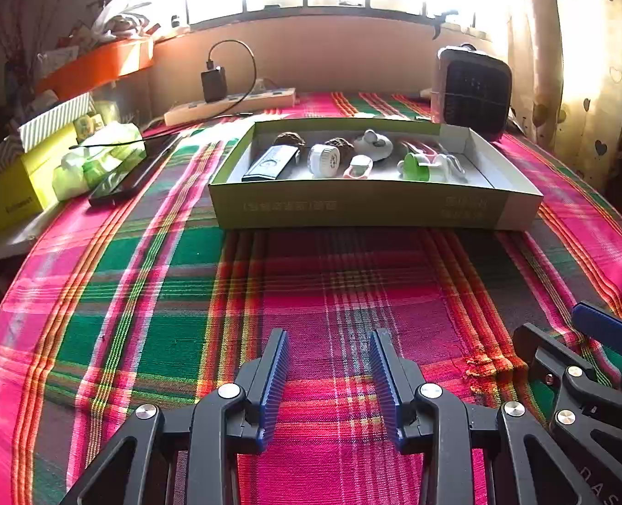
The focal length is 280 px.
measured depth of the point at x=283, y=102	45.3cm.
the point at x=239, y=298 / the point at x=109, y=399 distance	9.3cm.
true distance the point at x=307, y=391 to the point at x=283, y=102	47.6cm.
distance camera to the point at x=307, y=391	11.0cm.
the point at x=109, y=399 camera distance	10.2cm.
